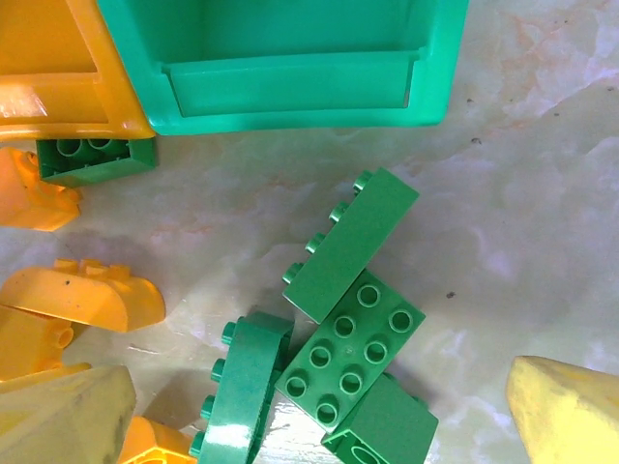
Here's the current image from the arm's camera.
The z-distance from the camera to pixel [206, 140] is 19 centimetres.
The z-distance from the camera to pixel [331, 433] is 16 centimetres.
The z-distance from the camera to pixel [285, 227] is 18 centimetres.
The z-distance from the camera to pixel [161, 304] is 18 centimetres.
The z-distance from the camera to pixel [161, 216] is 19 centimetres.
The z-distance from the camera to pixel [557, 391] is 7 centimetres.
